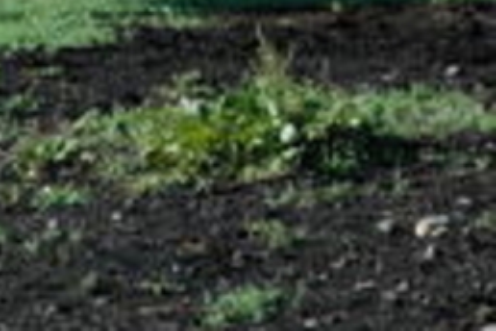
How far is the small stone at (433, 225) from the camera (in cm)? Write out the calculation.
Opposite edges: (413, 228), (449, 225)
Real size ≈ 13.6 cm
Size in the image = √((449 - 413)² + (228 - 225)²) = 36 px
Focal length ≈ 4330 px
Distance = focal length · real size / size in the image = 4330 · 13.6 / 36 = 1635.8 cm
